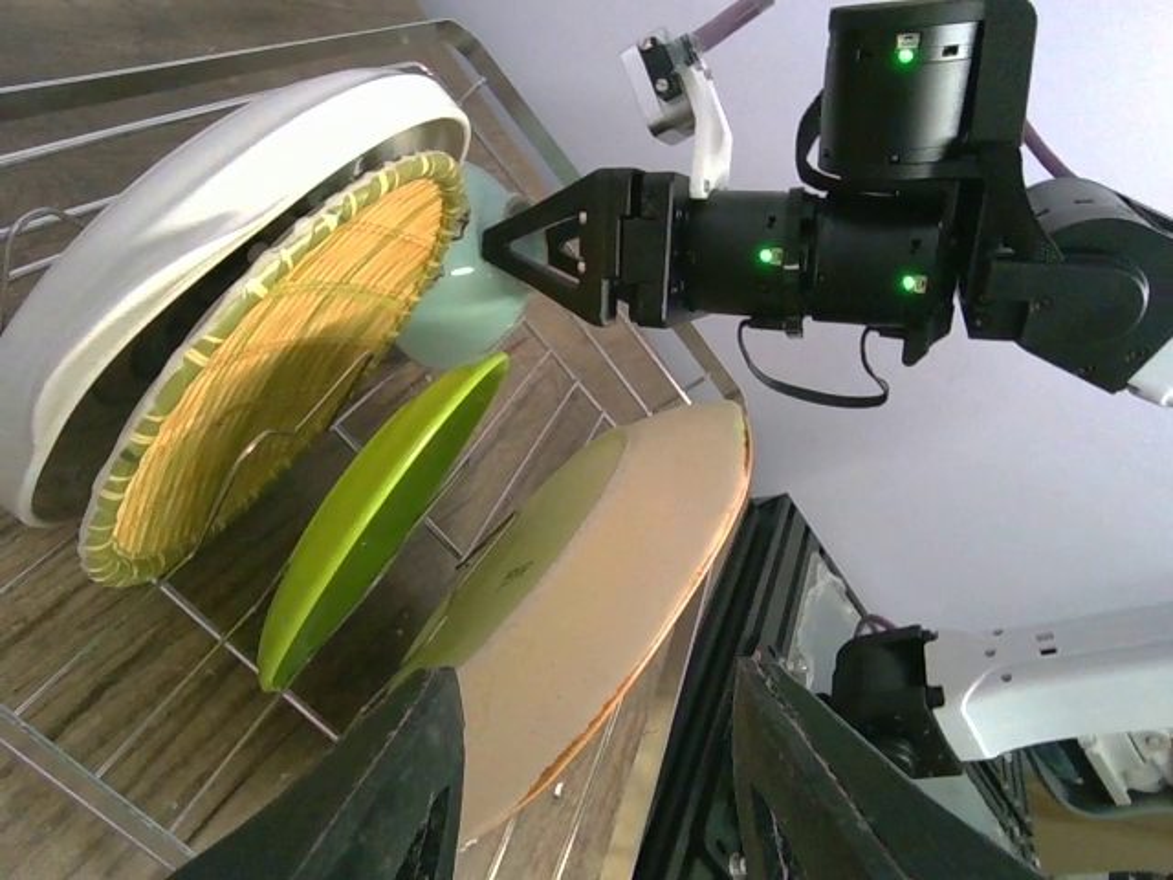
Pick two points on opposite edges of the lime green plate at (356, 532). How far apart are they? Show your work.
Actual span ≈ 11.9 cm
Edges: (258, 675), (471, 365)
Span in the image = √((471 - 258)² + (675 - 365)²) = 376 px
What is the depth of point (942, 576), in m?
0.751
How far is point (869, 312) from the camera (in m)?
0.300
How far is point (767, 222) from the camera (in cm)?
30.4
